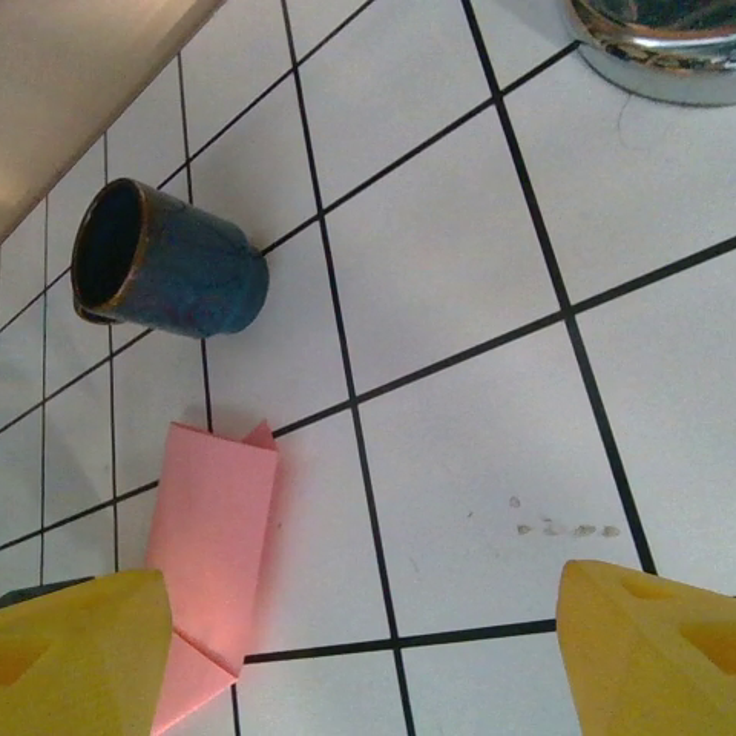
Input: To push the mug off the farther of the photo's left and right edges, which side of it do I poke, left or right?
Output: Left
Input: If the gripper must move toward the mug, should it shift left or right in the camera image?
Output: Left
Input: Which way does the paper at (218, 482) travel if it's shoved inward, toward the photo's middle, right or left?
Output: Right
